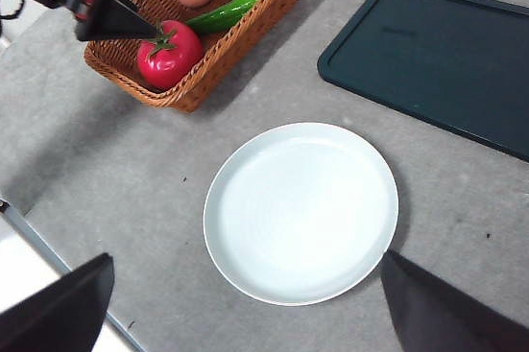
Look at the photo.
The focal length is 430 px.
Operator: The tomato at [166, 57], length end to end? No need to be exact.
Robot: Maybe 8 cm.
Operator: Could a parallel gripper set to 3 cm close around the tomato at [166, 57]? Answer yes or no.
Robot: No.
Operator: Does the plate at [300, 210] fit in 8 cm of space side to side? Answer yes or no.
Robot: No.
